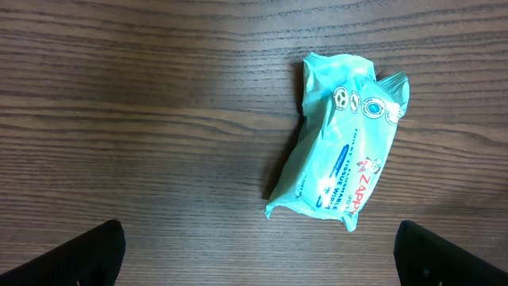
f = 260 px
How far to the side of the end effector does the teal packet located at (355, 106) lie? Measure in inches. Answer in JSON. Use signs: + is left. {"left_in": -2.4}
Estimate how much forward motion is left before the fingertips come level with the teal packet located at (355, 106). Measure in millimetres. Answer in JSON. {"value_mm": 81}
